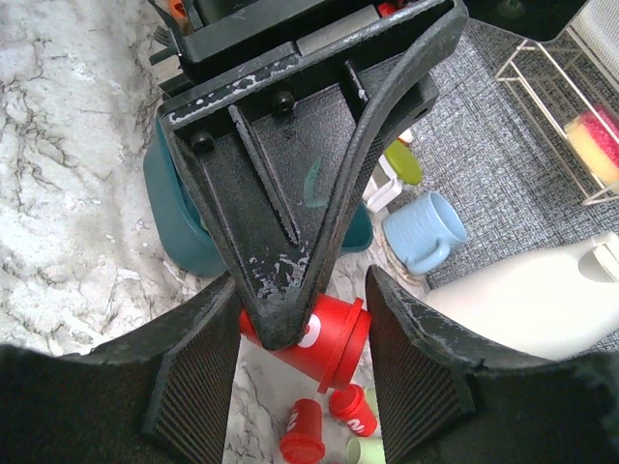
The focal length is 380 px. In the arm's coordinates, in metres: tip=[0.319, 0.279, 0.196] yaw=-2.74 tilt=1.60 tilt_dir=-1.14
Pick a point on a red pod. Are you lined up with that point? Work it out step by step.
Red pod: pixel (349, 406)
Going straight down, the gripper lands at: (129, 401)
Offset right in the picture ≈ 0.180 m
Offset up in the picture ≈ 0.028 m
Picture right, in the arm's axes = (cos(yaw), sin(yaw)) = (cos(-2.74), sin(-2.74)) = (-0.920, -0.391)
Picture up, in the arm's axes = (-sin(yaw), cos(yaw)) = (0.391, -0.920)
Move = offset right × picture right + offset up × picture up = 0.180 × (-0.920, -0.391) + 0.028 × (0.391, -0.920) = (-0.155, -0.096) m
New position = tip + move = (0.319, 0.279) + (-0.155, -0.096) = (0.164, 0.183) m
Length of the move = √((-0.155)² + (-0.096)²) = 0.182 m
Lined up (within 0.02 m)? 0.182 ≥ 0.02, so no
